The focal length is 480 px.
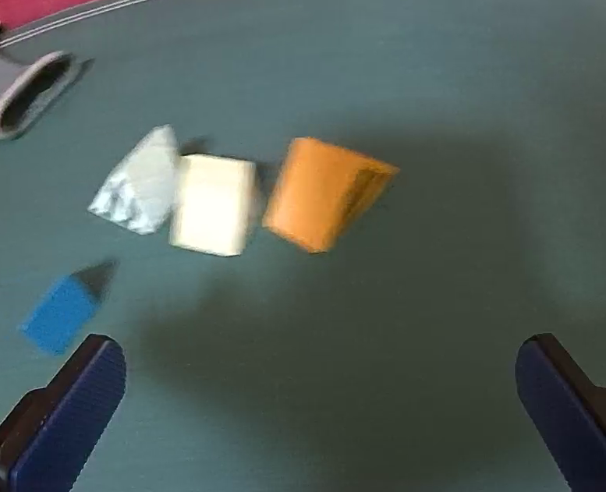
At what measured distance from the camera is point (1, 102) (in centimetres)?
25.1

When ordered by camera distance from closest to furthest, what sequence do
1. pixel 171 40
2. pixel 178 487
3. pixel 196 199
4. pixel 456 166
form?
pixel 178 487 < pixel 196 199 < pixel 456 166 < pixel 171 40

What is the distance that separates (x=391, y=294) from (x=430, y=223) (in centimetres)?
3.9

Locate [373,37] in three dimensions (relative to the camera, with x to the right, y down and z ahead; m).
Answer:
(0.048, -0.140, 0.301)

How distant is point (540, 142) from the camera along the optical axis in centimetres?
22.2

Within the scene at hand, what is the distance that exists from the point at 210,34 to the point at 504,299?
274 mm

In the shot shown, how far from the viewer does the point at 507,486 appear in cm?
12.9

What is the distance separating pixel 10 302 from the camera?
0.636 feet

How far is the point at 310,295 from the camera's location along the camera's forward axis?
0.603 feet

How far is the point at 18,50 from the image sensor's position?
1.205ft

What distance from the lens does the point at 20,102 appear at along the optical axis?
10.87 inches

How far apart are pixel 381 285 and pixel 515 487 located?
90 mm

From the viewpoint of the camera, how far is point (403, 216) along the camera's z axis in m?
0.203

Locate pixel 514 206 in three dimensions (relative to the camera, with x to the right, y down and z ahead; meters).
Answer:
(0.094, -0.016, 0.199)

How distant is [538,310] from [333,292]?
79mm

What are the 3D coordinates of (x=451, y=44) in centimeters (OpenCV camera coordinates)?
(9.8, -13.2, 28.7)

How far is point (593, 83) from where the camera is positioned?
0.822ft

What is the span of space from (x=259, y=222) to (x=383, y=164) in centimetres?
6.4

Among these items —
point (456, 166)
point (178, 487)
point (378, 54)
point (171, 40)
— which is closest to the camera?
point (178, 487)

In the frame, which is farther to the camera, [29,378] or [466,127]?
[466,127]

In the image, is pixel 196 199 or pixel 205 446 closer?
pixel 205 446

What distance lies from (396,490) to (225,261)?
11.1cm

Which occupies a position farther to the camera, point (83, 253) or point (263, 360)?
point (83, 253)
